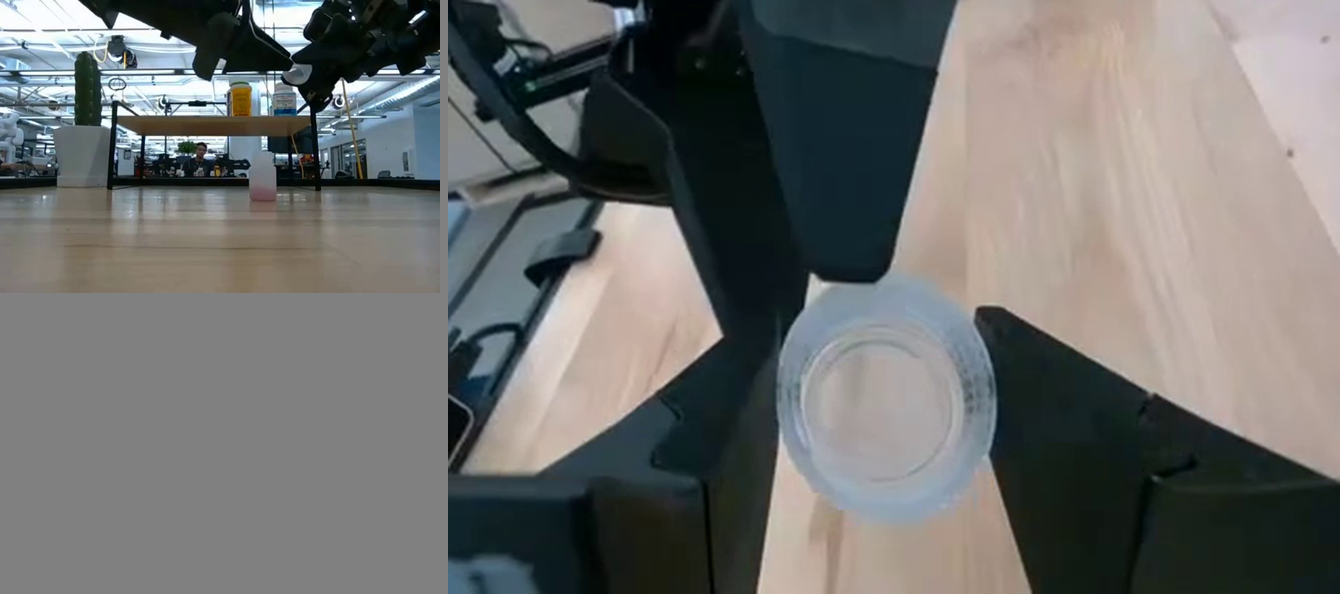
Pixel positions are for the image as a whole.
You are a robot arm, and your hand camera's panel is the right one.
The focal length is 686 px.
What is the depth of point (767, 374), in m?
0.085
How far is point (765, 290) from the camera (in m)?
0.131
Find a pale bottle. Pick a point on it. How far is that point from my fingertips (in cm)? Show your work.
Where the fingertips would meet: at (872, 337), depth ≈ 10.9 cm
Pale bottle: at (887, 393), depth ≈ 9.8 cm
Forward = object depth − fingertip depth = 9.8 − 10.9 = -1.1 cm
Right of the fingertips ≈ 0.1 cm
Down from the fingertips ≈ 0.6 cm
Total distance = √(forward² + right² + down²) = √((-1.1)² + 0.1² + 0.6²) = 1.3 cm
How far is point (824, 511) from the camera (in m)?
0.266
